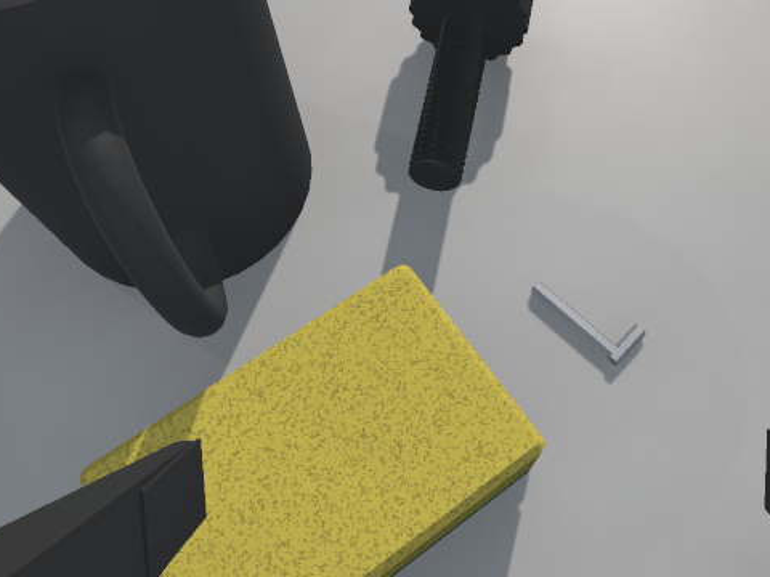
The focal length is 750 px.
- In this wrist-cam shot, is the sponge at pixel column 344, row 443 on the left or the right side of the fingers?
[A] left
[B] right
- [A] left
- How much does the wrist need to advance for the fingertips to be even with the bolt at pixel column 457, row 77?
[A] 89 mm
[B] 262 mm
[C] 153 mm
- [A] 89 mm
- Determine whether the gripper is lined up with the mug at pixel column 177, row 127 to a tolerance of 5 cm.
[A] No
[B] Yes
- [A] No
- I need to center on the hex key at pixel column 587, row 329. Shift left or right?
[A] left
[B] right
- [B] right
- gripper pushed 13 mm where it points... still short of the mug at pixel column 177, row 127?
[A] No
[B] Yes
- [B] Yes
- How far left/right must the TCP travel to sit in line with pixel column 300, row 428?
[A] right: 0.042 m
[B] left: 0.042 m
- [B] left: 0.042 m
